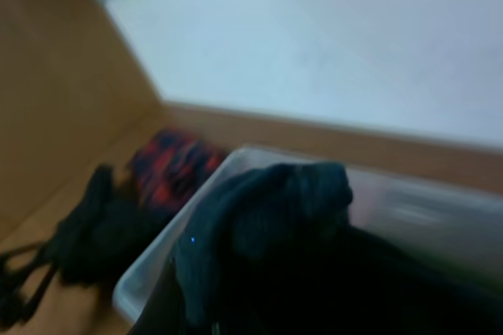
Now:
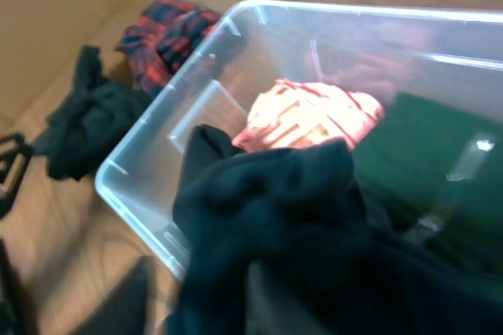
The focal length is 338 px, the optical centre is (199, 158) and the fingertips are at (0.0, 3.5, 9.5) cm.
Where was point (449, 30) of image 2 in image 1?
[389, 194]
